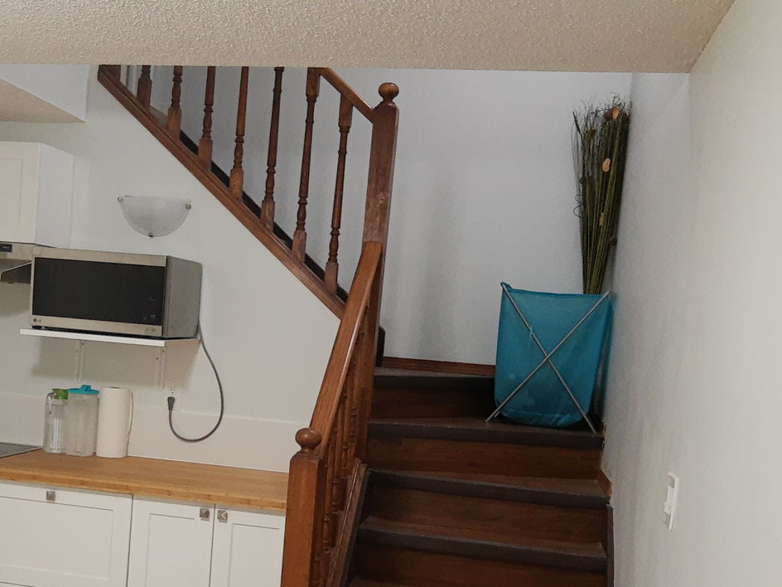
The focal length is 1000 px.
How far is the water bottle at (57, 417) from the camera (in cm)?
415.7
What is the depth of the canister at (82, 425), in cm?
412.6
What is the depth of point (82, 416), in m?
4.06
